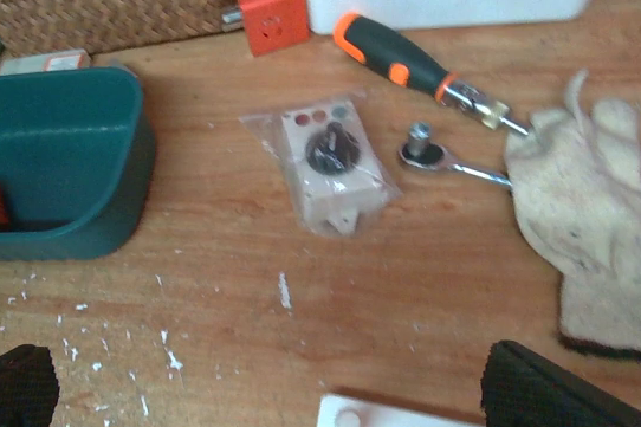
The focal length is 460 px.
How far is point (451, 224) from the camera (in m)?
0.331
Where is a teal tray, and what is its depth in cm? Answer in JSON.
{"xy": [64, 140], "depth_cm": 43.7}
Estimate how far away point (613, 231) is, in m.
0.290
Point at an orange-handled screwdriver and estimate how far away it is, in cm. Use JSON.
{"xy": [369, 41], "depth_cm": 39.7}
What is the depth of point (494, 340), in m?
0.285
